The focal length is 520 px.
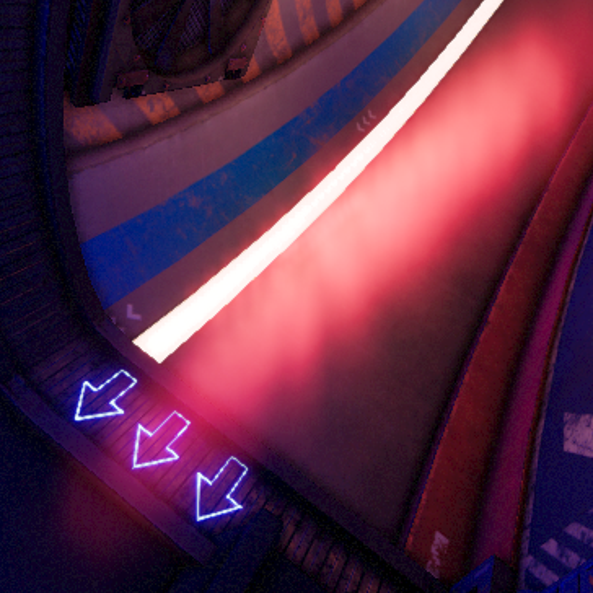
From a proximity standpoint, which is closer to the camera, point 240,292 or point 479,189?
point 240,292

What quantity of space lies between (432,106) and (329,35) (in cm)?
628

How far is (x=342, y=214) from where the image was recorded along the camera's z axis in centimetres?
1795

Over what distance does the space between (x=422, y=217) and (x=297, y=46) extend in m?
7.59

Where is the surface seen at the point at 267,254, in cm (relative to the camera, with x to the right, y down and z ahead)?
(-87, -140, 1636)

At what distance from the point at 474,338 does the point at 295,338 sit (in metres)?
5.86

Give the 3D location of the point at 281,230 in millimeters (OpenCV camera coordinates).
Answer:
(-485, -2270, 17097)

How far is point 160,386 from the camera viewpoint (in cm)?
1098

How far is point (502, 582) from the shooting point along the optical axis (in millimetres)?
9132

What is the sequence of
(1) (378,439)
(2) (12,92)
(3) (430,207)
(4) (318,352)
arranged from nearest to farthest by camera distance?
(2) (12,92) < (1) (378,439) < (4) (318,352) < (3) (430,207)

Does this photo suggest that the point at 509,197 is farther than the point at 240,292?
Yes

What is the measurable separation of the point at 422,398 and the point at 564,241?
888cm

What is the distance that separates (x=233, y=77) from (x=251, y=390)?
8.23m

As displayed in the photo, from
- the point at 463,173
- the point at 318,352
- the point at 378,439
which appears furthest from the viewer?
the point at 463,173

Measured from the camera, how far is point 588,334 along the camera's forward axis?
12.2 m

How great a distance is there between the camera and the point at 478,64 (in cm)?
2356

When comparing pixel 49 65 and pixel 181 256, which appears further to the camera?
pixel 181 256

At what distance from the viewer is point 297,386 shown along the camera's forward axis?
13.2 meters

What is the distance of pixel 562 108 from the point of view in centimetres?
2306

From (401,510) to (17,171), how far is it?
10.4m

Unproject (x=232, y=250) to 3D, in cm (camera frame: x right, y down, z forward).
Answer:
(-182, -142, 1496)

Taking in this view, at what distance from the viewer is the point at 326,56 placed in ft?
59.1

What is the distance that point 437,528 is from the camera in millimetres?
11359
